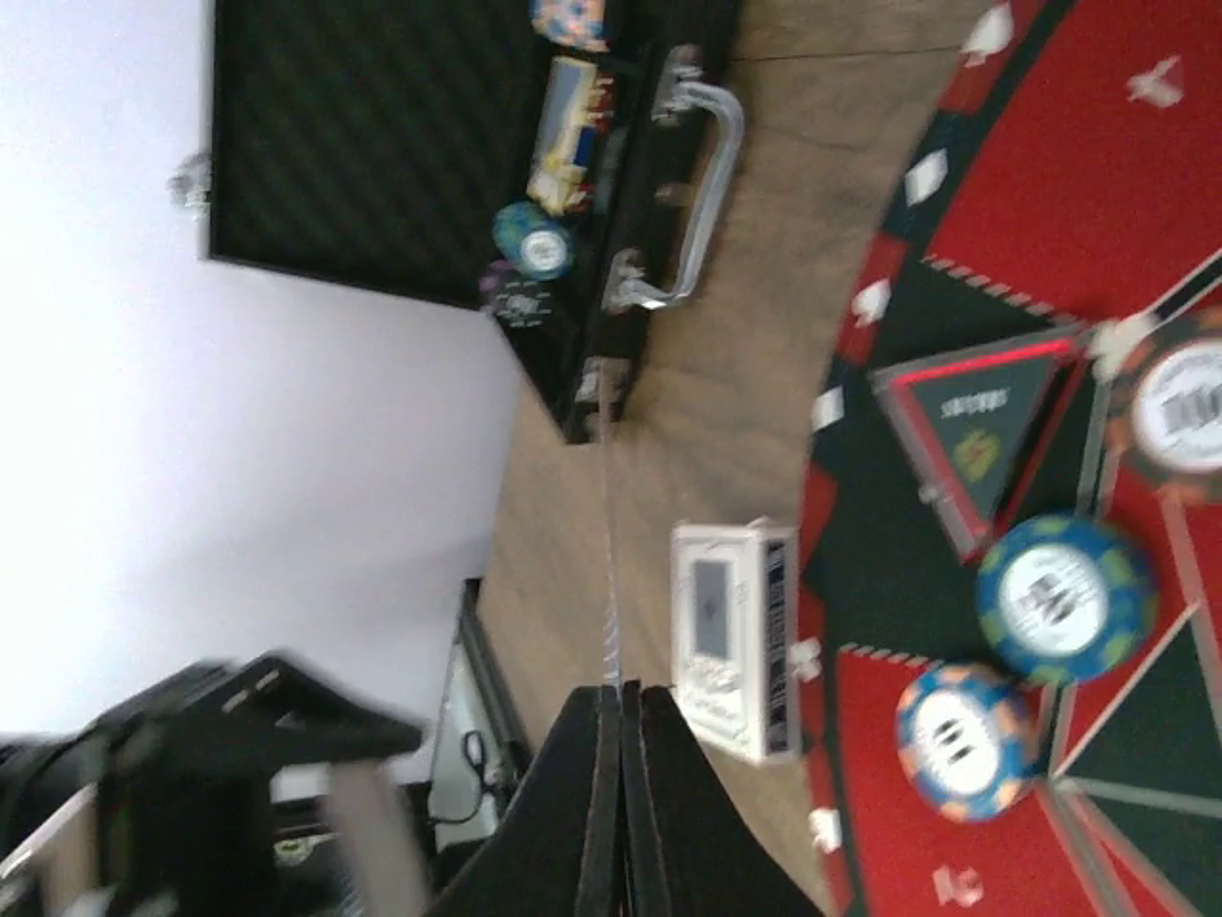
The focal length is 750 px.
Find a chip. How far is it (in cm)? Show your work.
Pixel: (1066, 597)
Edges: (1004, 659), (1125, 537)
Size in the image = √((1125 - 1004)² + (659 - 537)²) = 172 px
Real size ≈ 4.3 cm
Depth = focal length × real size / size in the image = 750 × 4.3 / 172 = 18.8 cm
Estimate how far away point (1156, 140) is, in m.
0.176
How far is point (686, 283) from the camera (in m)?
0.362
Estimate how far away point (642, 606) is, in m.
0.410
